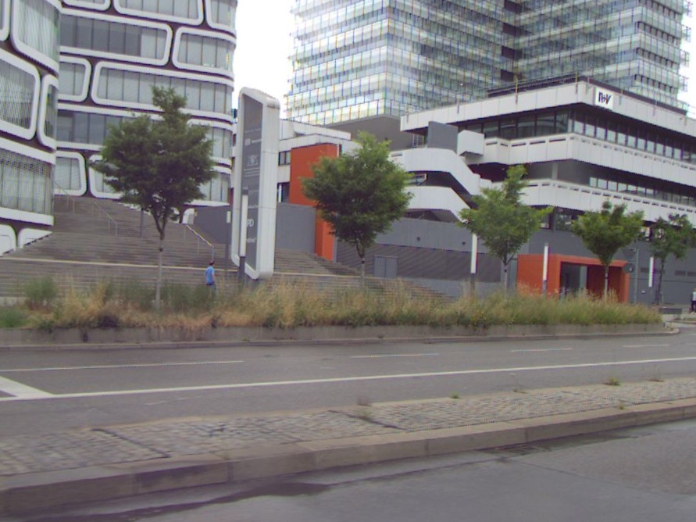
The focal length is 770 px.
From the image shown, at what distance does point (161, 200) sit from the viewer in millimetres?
19980

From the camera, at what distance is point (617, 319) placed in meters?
34.9

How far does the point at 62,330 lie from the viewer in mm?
16962

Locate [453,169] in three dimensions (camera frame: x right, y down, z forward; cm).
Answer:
(821, -714, 6566)

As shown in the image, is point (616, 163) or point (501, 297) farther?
point (616, 163)

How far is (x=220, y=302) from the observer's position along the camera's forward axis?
2069cm

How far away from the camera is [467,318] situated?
2736 cm

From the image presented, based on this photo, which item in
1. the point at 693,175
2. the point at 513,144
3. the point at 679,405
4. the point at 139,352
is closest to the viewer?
the point at 679,405

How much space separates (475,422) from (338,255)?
148 ft

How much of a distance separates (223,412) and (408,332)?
17193 mm

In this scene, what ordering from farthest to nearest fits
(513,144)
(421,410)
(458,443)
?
(513,144) > (421,410) > (458,443)

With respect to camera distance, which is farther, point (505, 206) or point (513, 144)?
point (513, 144)

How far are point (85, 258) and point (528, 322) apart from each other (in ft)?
61.5

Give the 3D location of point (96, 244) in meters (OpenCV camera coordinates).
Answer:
(-12.01, -0.82, 35.44)

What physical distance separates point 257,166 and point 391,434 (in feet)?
97.6

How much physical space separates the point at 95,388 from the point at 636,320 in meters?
30.1

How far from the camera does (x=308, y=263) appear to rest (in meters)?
44.5

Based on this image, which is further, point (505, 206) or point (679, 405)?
point (505, 206)

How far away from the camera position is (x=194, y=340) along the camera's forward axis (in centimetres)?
1886

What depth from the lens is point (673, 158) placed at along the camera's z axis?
82140 mm

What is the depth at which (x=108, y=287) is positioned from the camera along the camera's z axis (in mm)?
18923

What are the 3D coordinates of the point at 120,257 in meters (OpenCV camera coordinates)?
(-10.67, -0.19, 35.02)

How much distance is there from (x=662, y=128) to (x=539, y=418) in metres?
76.2
